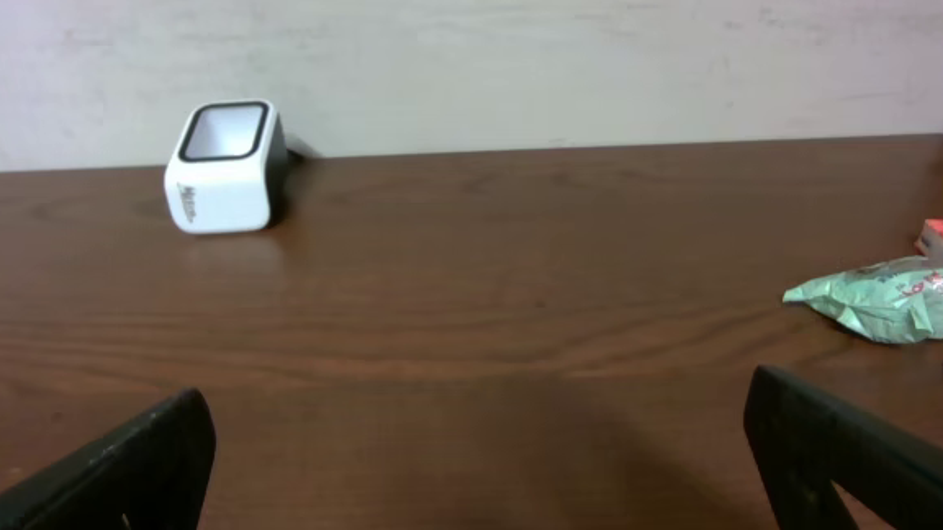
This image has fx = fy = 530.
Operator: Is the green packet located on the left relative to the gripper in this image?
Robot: No
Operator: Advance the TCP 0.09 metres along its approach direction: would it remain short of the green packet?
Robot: Yes
